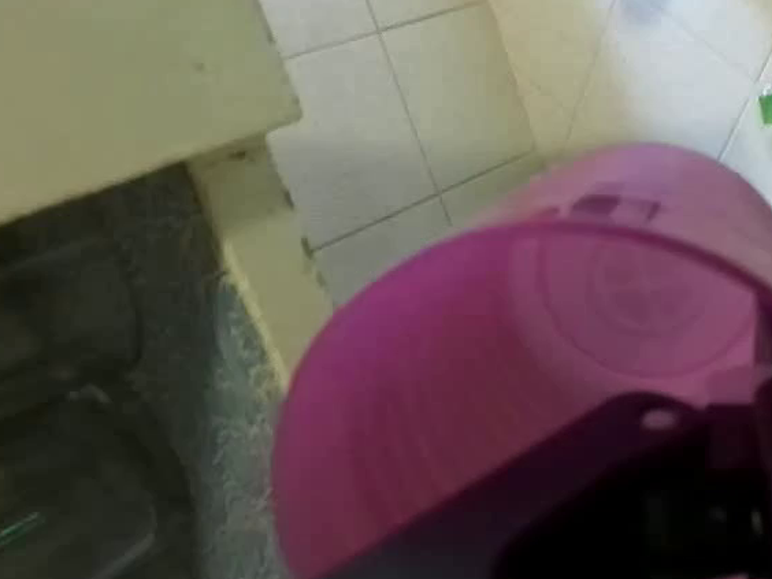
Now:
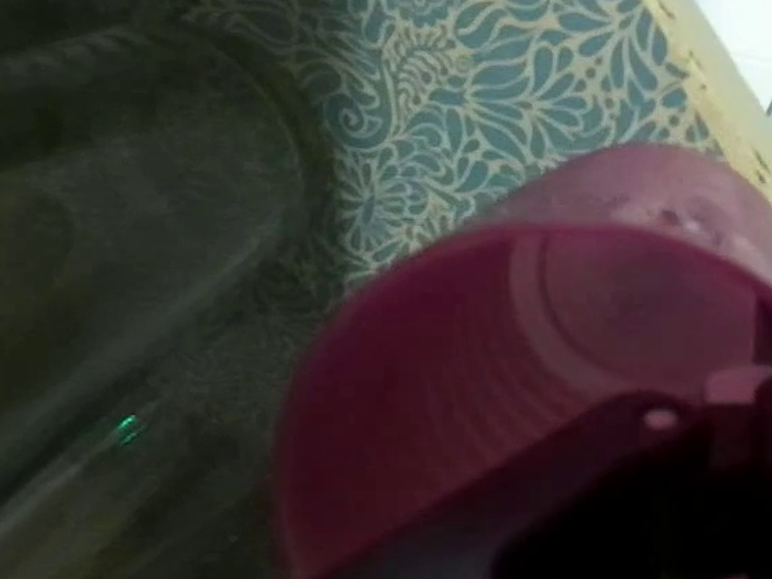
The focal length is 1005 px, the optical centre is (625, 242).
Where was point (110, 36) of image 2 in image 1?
[39, 412]
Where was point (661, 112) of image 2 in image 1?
out of view
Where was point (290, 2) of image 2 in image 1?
[181, 408]
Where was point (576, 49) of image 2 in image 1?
hidden
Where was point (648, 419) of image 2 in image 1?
on the gripper
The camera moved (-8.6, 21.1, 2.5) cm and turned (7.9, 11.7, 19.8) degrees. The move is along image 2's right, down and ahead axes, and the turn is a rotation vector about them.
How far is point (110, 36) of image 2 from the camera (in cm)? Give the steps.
Same point in image 1: (39, 412)
Lens distortion: small
Corrected for the turn = (39, 412) rotated by (-7.9, -11.7, -19.8) degrees = (-171, 868)
Disparity in y = 868 - 36 = 832 px
Pixels from centre = 868 - 242 = 626 px
Depth = (focal length * move down - pixels from centre * move ahead) / disparity = (1005 * 21.1 - 626 * 2.5) / 832 = (21205.5 - 1565) / 832 = 19640.5 / 832 = 23.6 cm
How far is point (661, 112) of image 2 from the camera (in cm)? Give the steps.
Same point in image 1: out of view, so can't triangulate
Depth by eye ~ 23.2 cm
